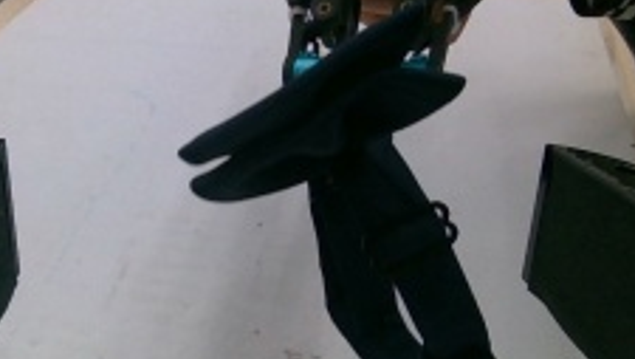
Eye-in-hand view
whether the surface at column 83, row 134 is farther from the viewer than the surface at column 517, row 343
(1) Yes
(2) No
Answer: 1
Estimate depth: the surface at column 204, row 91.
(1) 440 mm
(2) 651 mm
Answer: 1
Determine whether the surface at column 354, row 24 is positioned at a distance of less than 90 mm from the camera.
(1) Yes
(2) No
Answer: 2
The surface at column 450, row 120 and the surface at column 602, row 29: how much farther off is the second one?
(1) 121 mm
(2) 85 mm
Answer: 2
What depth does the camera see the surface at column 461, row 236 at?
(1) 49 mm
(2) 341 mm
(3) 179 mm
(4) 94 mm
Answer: 2
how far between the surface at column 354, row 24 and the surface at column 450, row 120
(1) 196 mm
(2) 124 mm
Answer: 1
